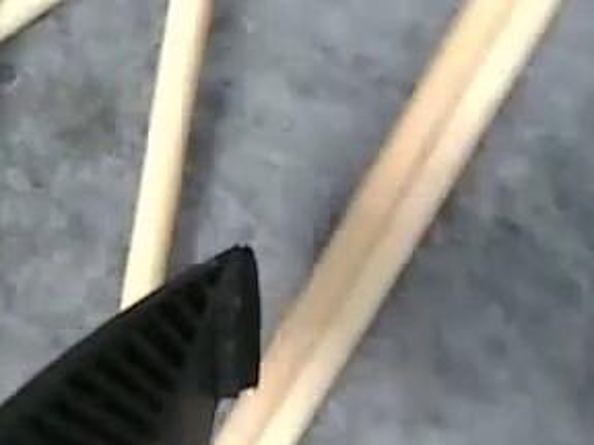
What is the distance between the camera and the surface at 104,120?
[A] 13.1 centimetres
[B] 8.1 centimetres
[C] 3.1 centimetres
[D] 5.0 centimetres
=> A
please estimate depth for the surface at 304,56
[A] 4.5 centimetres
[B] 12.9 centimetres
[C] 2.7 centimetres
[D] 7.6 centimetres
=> B
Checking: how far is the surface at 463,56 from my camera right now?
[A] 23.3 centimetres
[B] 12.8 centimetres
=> B
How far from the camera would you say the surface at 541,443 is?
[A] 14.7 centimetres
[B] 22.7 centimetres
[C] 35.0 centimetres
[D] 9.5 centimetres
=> A
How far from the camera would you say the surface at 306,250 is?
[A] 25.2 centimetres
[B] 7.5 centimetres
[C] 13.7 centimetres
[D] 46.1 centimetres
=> C
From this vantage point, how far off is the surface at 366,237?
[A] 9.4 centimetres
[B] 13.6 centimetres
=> B
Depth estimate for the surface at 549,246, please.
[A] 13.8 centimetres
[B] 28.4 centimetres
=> A
